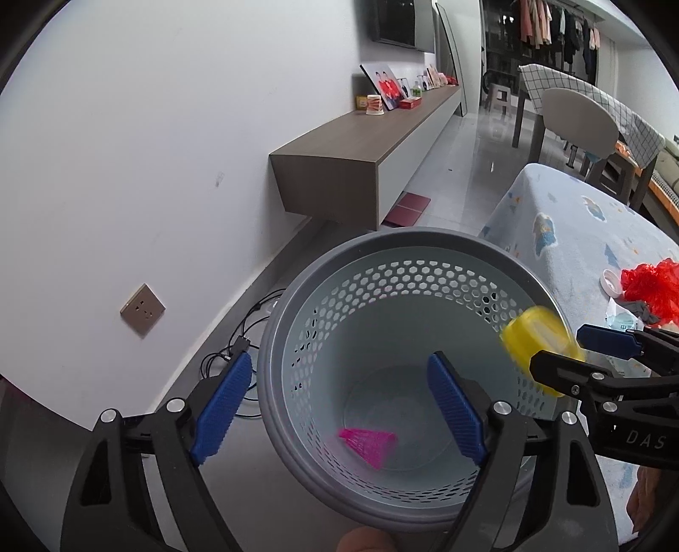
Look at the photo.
1. How far off is pixel [397, 105] from whoever took this picture? Use centimeters. Just the number.
94.5
2. Which of pixel [249, 274] and pixel [407, 212] is at the front, depth-wise?
pixel [249, 274]
3. Quick one: how much further out is pixel [332, 225] than pixel [341, 135]? Use centimeters. Just the number.
32.4
4. Let me know the depth of pixel [459, 210]. Use centimeters. Just the number.
102.9
5. Estimate depth: pixel [331, 370]. Use centimeters. Just the number.
30.5
